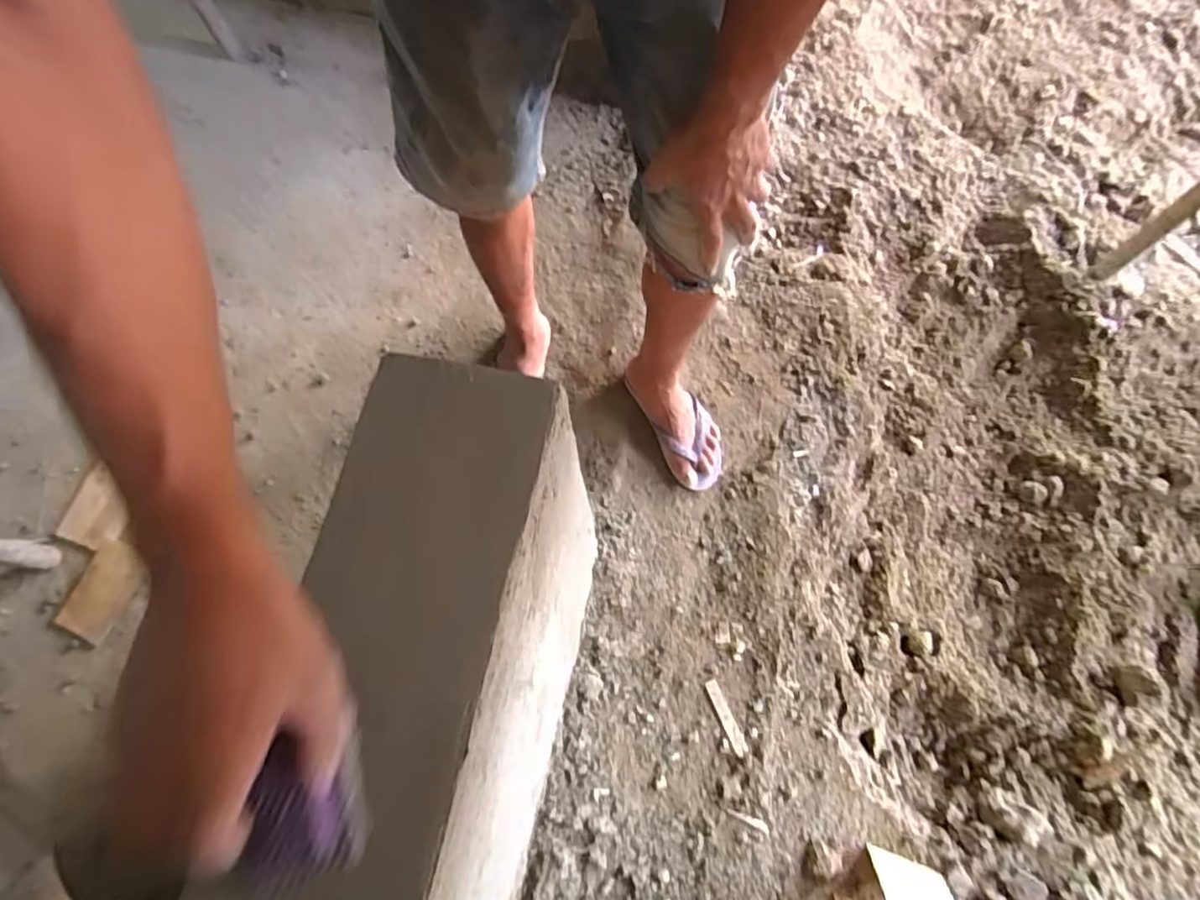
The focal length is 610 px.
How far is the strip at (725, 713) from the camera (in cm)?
99.4
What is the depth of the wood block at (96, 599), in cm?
108.1
